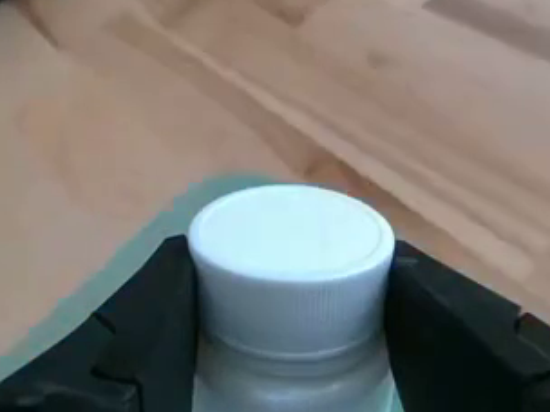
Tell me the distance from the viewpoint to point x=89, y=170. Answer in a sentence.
Relative to the camera, point x=89, y=170 sits at a depth of 24.9 cm.
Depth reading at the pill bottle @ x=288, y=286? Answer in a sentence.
The estimated depth of the pill bottle @ x=288, y=286 from the camera is 8.4 cm.
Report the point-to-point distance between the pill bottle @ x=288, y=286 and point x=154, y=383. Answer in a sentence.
The Euclidean distance from the pill bottle @ x=288, y=286 to point x=154, y=383 measures 2.5 cm.
